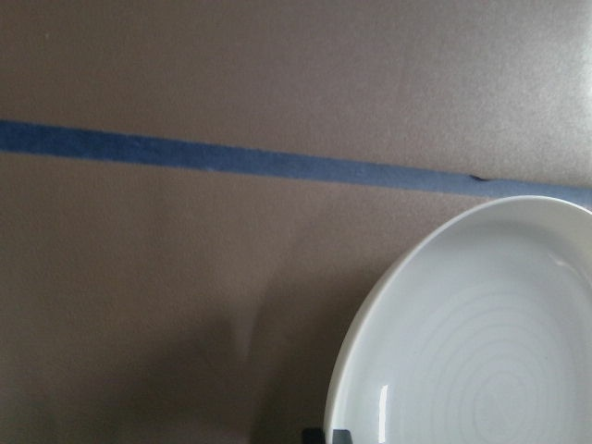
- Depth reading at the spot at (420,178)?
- 7.9 inches
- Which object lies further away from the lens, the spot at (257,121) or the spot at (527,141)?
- the spot at (527,141)
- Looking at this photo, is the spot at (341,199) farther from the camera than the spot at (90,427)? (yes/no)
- yes
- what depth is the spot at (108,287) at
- 5.7 inches
